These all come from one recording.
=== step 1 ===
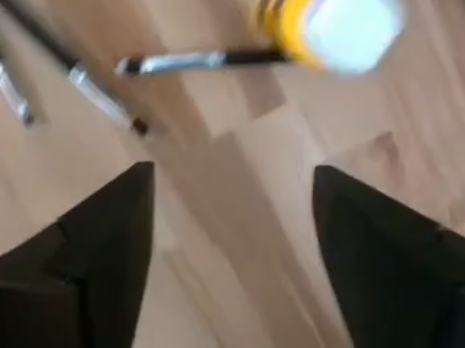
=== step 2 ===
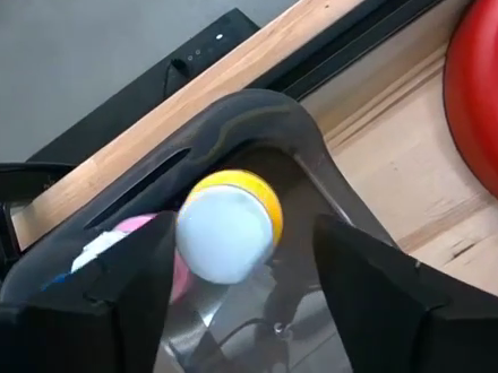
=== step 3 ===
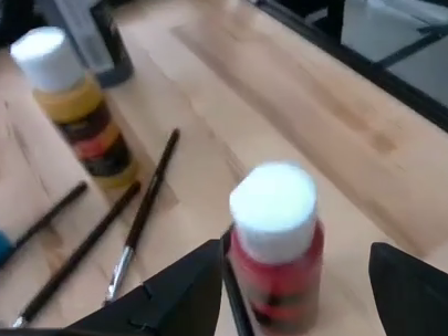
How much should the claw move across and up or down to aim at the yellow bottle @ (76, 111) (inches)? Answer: 4.7 to the left, 1.4 up
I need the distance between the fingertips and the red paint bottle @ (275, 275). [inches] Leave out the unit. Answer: 0.7
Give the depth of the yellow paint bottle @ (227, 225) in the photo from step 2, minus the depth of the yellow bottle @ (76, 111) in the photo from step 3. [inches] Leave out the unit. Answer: -4.3
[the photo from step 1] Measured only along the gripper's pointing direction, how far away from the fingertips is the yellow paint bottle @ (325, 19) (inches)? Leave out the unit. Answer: 2.0
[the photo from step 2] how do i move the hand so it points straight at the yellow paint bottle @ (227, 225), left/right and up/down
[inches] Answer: 0.2 to the left, 0.4 up
